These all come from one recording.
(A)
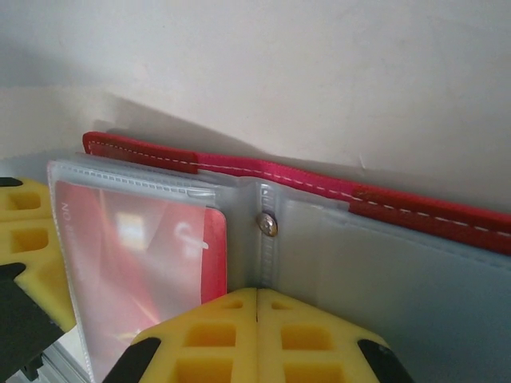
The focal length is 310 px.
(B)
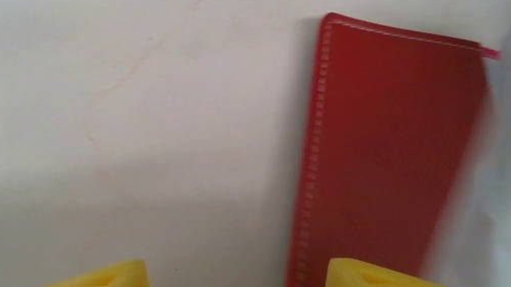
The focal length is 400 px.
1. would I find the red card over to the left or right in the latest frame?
Right.
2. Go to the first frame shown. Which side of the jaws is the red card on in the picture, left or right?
Left.
